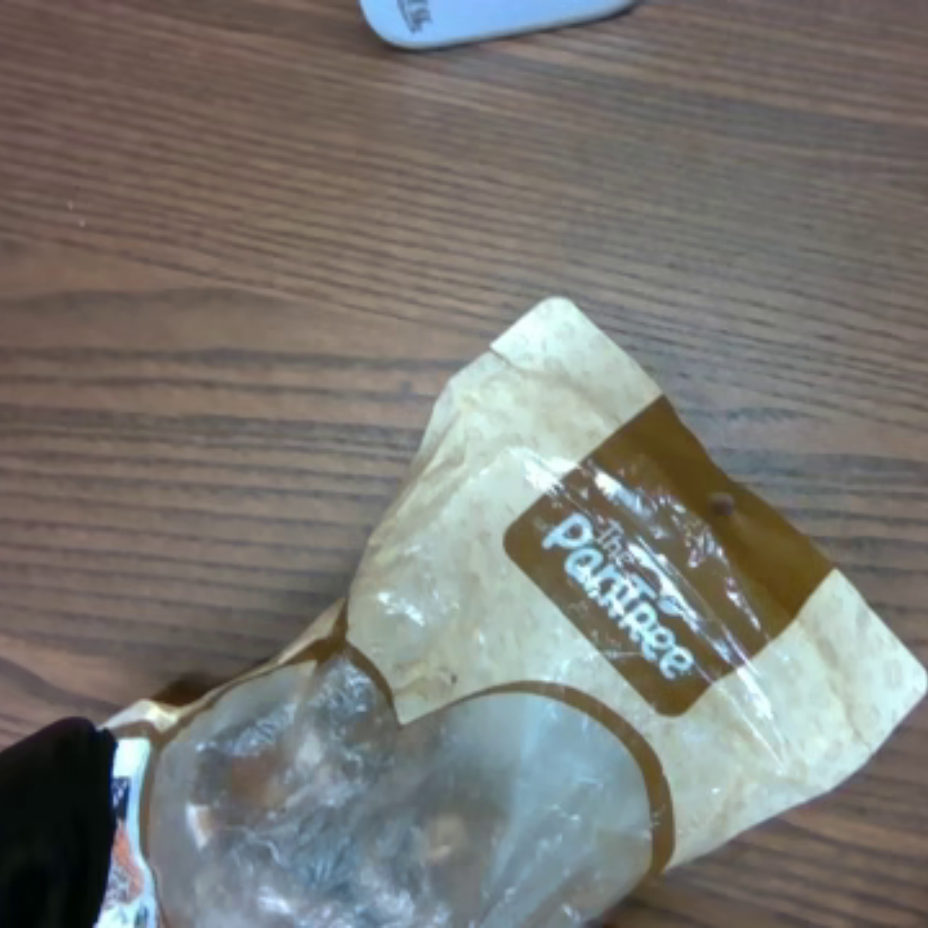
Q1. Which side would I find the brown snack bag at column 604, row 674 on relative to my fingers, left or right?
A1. The brown snack bag at column 604, row 674 lies to the gripper's right.

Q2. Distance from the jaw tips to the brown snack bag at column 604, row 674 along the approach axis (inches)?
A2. Depth-wise, along the approach, the brown snack bag at column 604, row 674 lies in front of the fingers by 4.3 in.

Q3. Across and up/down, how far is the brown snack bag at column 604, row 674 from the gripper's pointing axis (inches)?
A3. The alignment correction needed for the brown snack bag at column 604, row 674 in gripper coordinates is 0.5 in to the right and 2.9 in down.

